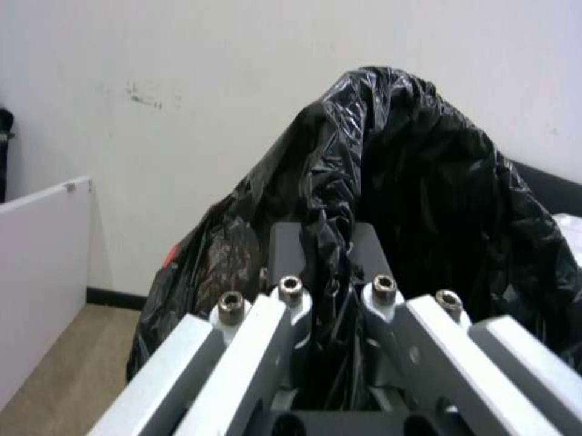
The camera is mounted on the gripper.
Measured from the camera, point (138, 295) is 121.3 cm away.
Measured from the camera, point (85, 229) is 108.9 cm away.
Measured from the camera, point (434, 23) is 121.9 cm away.
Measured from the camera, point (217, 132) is 118.6 cm away.
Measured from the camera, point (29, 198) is 76.0 cm away.
